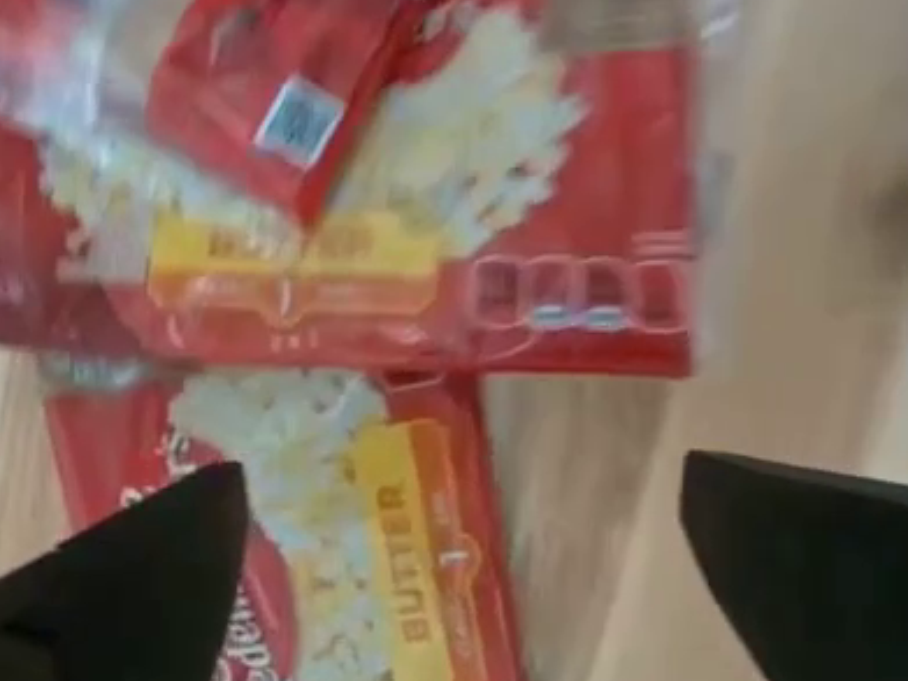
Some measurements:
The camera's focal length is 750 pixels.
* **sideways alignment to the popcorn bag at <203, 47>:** Left 4.7cm
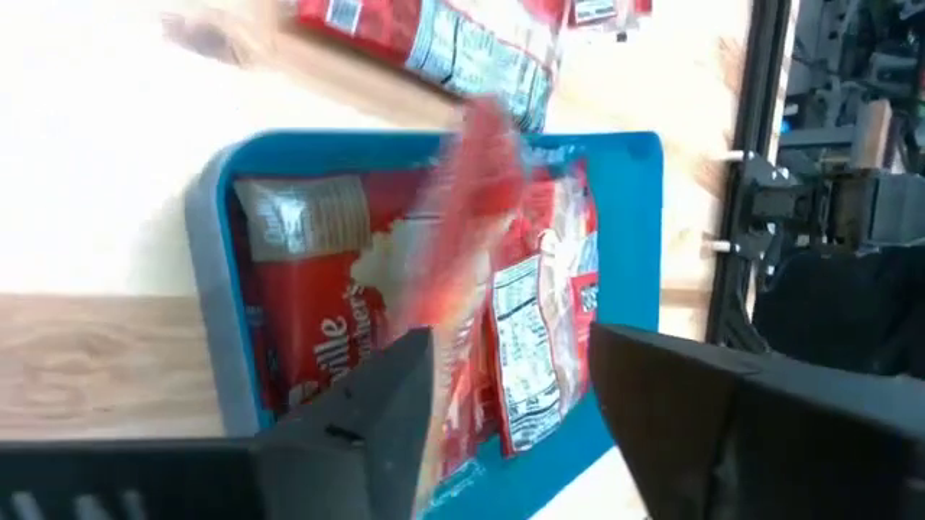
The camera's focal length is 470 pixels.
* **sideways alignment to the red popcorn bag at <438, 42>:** Left 2.3cm
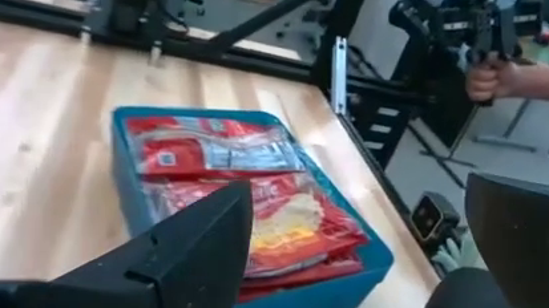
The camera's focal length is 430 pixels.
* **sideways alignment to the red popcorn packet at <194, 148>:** Left 12.2cm
